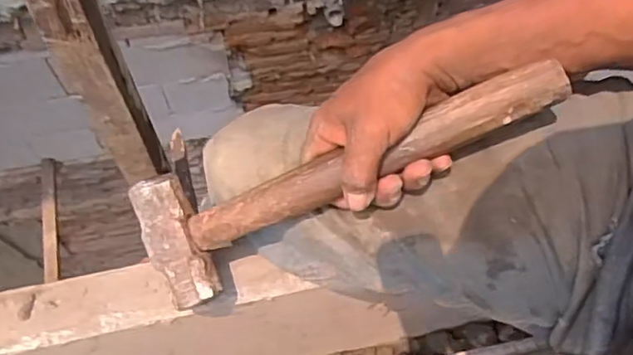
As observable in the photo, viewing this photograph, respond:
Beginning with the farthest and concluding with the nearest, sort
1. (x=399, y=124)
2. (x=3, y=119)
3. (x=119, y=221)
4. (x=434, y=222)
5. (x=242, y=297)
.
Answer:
(x=119, y=221) > (x=3, y=119) > (x=242, y=297) > (x=434, y=222) > (x=399, y=124)

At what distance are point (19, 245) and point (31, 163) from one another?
2.391 feet

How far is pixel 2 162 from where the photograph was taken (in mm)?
2053

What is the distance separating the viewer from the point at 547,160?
434 millimetres

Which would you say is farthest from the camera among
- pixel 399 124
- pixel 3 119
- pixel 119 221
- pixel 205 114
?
pixel 119 221

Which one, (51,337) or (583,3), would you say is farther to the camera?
(51,337)

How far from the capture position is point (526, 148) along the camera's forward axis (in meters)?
0.439

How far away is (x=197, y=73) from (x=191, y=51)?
11.0 cm

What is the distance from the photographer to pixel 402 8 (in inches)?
66.91

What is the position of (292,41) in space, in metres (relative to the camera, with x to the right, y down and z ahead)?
(-0.067, -0.386, 1.756)

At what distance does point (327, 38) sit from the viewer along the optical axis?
1765mm

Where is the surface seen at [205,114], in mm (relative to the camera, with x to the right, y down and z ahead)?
(-366, -207, 2041)

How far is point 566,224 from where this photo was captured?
1.385ft

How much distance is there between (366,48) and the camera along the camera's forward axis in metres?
1.844

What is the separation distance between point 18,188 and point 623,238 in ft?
7.329

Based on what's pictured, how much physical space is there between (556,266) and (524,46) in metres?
0.156

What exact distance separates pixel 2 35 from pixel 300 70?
82.1 centimetres

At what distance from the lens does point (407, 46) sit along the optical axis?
402 millimetres

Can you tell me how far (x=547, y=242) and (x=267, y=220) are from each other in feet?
0.646

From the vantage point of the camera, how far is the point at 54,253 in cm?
195.5

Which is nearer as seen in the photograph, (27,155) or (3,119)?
(3,119)

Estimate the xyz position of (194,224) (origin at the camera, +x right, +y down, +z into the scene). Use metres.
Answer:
(-0.090, 0.035, 0.456)

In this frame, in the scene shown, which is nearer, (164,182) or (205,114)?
(164,182)
